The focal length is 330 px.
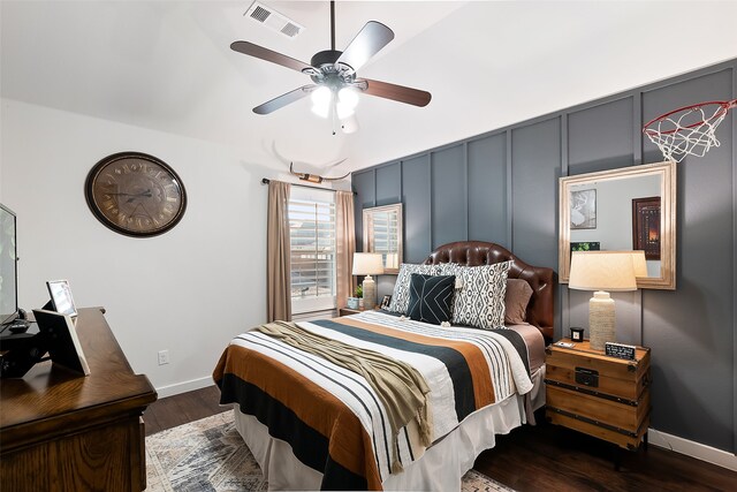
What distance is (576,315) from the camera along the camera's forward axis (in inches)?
114

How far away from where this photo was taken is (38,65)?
2.53 meters

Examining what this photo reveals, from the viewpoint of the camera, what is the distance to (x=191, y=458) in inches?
92.7

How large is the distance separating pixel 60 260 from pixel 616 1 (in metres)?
4.72

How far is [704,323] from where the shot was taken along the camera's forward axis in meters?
2.32

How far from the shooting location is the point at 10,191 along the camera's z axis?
2688 millimetres

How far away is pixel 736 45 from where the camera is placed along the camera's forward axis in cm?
214

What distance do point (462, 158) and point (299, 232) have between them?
229 cm

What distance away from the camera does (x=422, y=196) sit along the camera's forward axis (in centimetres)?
418

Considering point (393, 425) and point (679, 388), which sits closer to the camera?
point (393, 425)

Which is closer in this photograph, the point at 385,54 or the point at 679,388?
the point at 679,388

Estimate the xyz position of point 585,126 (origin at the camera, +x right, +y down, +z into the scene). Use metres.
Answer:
(1.87, -1.03, 2.86)

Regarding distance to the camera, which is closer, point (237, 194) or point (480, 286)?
point (480, 286)

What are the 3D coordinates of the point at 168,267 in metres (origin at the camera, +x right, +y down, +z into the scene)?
(-2.10, 0.23, 3.48)

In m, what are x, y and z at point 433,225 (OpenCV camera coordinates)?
(0.80, -0.25, 4.04)

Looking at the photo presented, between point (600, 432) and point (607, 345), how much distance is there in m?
0.59

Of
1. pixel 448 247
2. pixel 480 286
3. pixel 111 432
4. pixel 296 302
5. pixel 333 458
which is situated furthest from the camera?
pixel 296 302

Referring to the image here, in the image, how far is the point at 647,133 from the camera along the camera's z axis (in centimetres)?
243

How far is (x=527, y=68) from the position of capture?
2773 millimetres

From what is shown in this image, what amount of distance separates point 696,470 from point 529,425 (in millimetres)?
1008

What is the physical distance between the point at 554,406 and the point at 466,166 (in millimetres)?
2432

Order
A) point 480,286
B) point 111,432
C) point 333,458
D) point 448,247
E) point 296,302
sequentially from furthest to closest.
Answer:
point 296,302, point 448,247, point 480,286, point 333,458, point 111,432

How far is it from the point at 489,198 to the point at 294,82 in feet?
7.57
